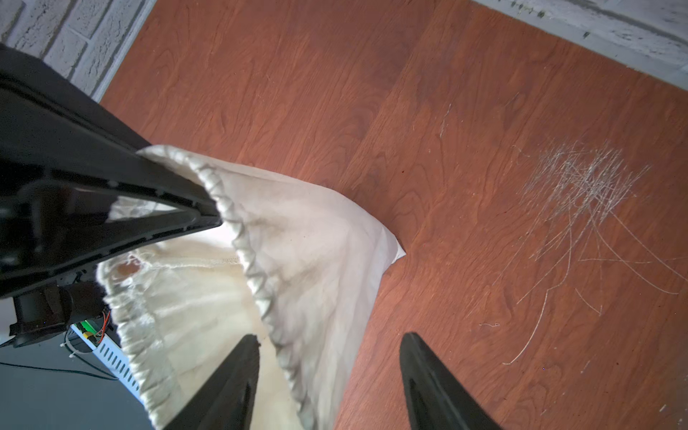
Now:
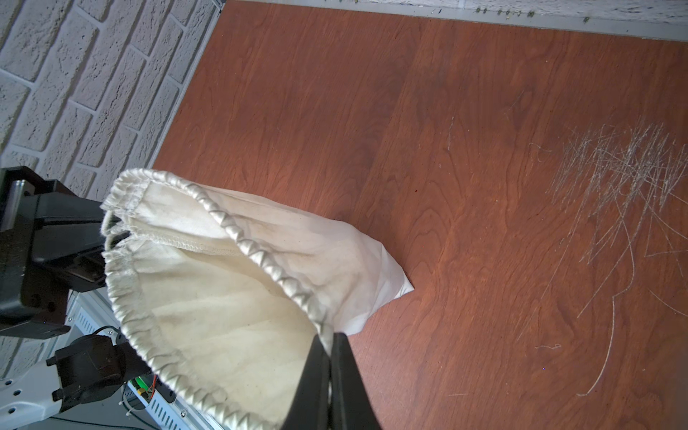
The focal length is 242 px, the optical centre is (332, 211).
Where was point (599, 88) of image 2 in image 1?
[581, 106]
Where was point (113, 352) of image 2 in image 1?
[57, 297]
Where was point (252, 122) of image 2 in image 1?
[236, 61]
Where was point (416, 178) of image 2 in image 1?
[405, 159]
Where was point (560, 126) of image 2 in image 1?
[541, 135]
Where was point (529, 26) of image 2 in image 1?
[537, 27]
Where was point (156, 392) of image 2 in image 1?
[106, 337]
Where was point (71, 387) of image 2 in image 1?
moved
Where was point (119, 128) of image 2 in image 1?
[64, 29]
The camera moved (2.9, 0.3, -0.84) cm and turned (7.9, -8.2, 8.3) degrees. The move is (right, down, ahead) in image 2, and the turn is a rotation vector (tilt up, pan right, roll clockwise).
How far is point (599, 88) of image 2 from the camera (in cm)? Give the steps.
In image 1: (581, 106)
Lens distortion: small, but non-square pixels can throw off triangulation
Depth ~ 32.7 cm
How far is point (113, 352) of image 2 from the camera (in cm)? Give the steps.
In image 1: (57, 297)
Lens distortion: small, but non-square pixels can throw off triangulation
Depth ~ 40.2 cm
